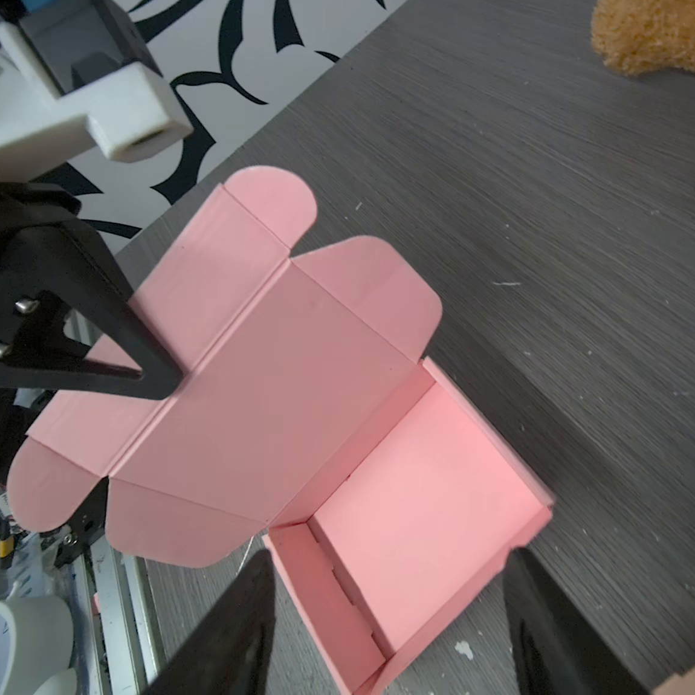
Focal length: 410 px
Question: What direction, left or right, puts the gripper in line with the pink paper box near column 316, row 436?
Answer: left

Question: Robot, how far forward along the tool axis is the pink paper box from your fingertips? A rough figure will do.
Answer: 129 millimetres

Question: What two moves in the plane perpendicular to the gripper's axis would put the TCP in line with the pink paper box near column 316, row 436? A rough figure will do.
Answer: left: 43 millimetres, down: 71 millimetres

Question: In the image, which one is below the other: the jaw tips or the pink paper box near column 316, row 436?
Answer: the jaw tips

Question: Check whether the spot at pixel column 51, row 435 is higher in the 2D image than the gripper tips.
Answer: yes

